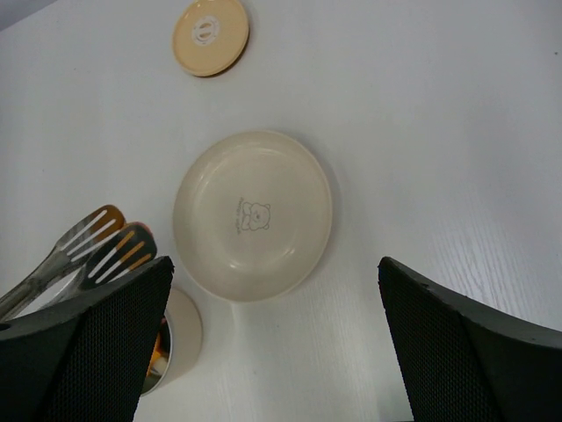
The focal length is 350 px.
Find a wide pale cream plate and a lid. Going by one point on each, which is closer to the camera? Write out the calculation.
Wide pale cream plate: pixel (252, 210), depth ≈ 41.1 cm
Lid: pixel (212, 31), depth ≈ 46.8 cm
Depths: 41.1 < 46.8
Closer to the camera: wide pale cream plate
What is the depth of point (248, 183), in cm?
41.7
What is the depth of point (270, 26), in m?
0.45
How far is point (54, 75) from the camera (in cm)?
57.7
